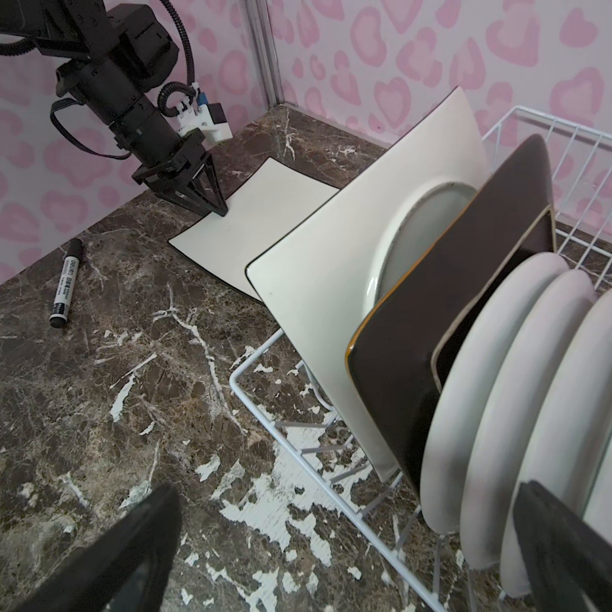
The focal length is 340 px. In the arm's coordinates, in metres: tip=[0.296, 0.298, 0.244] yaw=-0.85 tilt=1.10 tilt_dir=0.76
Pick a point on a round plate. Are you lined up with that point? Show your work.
Round plate: pixel (502, 315)
Spot straight below the gripper: (363, 550)
Gap right in the picture ≈ 0.082 m
Gap up in the picture ≈ 0.089 m
Picture right, in the arm's axes = (cos(yaw), sin(yaw)) = (cos(-0.85), sin(-0.85)) = (0.660, -0.751)
Picture up, in the arm's axes = (-sin(yaw), cos(yaw)) = (0.751, 0.660)
Move = gap right * picture right + gap up * picture up = 0.082 * (0.660, -0.751) + 0.089 * (0.751, 0.660) = (0.121, -0.003) m
Target = tip + move = (0.296, 0.298) + (0.121, -0.003) = (0.417, 0.295) m
Distance to move = sqrt(0.121^2 + (-0.003)^2) = 0.121 m
Lined up (within 0.02 m)? 0.121 >= 0.02, so no
